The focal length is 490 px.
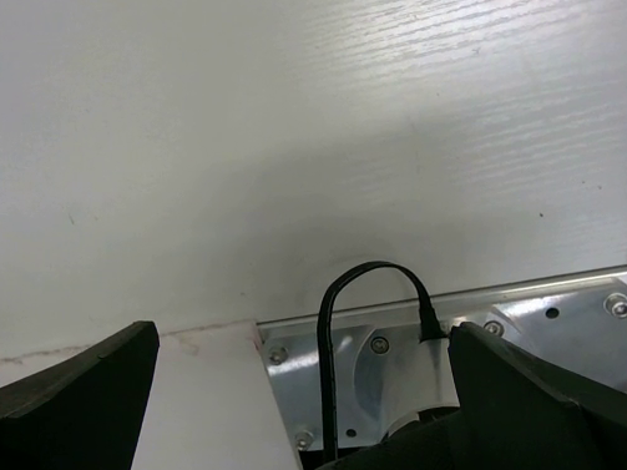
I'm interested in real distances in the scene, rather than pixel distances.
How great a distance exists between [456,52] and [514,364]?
173 mm

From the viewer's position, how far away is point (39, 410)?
3.37 inches

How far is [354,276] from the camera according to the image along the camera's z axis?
268 millimetres

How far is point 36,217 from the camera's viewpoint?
30.0cm

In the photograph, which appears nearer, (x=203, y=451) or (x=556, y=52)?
(x=556, y=52)

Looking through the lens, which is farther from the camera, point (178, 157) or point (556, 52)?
point (178, 157)

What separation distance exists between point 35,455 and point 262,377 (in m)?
0.215

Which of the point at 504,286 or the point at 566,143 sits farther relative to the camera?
the point at 504,286

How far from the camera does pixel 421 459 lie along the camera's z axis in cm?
14.4

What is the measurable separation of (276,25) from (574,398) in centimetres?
21.6

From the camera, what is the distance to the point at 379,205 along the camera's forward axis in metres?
0.257

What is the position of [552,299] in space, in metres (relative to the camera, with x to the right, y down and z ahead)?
(0.120, 0.032, 0.243)

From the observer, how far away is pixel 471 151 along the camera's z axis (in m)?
0.241

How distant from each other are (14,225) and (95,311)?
0.073m

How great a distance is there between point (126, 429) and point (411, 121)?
0.186 m

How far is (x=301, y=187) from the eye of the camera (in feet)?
0.862

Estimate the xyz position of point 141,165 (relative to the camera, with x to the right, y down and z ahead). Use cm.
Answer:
(-9.7, -3.9, 27.7)

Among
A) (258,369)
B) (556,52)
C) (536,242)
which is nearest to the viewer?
(556,52)

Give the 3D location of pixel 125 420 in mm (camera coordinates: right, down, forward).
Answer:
(-48, 48, 123)

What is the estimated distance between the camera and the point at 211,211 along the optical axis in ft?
0.906

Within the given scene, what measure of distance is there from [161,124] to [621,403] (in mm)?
247

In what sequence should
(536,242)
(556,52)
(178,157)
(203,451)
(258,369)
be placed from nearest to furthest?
(556,52)
(536,242)
(178,157)
(258,369)
(203,451)

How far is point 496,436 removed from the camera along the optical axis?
10.6 centimetres
